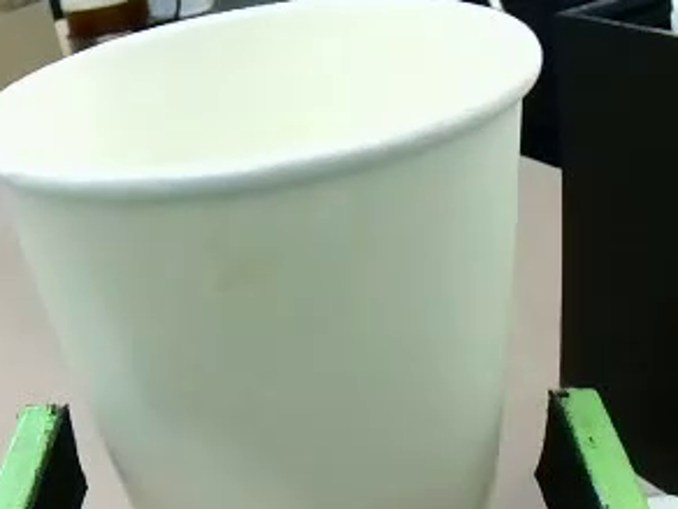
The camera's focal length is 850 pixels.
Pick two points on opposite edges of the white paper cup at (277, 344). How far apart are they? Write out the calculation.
Actual size ≈ 6.4 cm
Edges: (55, 321), (503, 369)
Size in the image = √((503 - 55)² + (369 - 321)²) = 451 px
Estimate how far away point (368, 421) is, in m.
0.11
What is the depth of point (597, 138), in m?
0.22
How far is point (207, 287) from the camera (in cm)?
9.2
